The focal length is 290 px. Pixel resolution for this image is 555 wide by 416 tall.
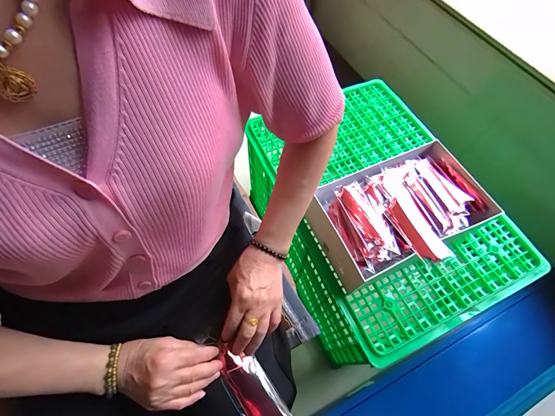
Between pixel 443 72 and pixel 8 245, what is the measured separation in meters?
1.32

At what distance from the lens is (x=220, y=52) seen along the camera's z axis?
21.9 centimetres

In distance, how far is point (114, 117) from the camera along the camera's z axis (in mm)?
192

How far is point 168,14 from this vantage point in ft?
0.61

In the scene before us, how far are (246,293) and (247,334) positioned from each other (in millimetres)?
53

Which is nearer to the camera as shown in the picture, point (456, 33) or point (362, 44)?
point (456, 33)

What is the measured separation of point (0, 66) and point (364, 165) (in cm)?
69.3

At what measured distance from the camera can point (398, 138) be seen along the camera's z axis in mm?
781

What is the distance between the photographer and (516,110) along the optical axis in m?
0.90

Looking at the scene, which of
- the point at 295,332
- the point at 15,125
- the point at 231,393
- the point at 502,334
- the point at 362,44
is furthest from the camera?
the point at 362,44

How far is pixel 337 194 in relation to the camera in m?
0.59

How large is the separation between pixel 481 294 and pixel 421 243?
198mm

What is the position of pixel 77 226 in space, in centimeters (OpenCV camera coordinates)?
(-14.4, 1.4, 21.0)

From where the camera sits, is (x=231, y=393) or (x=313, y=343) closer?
(x=231, y=393)

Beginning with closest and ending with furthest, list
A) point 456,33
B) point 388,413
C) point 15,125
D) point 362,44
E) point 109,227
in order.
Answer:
point 15,125
point 109,227
point 388,413
point 456,33
point 362,44

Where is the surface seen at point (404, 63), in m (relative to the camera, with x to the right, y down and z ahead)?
(0.546, -0.621, 1.251)

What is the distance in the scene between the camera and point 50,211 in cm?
19.8

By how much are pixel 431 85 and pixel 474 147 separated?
297mm

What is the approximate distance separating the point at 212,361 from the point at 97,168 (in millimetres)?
296

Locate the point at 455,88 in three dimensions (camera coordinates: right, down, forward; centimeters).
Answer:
(65.5, -44.1, 107.6)

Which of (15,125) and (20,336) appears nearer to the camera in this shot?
(15,125)

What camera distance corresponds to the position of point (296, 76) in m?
0.30

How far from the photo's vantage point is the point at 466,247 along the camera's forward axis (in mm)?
638
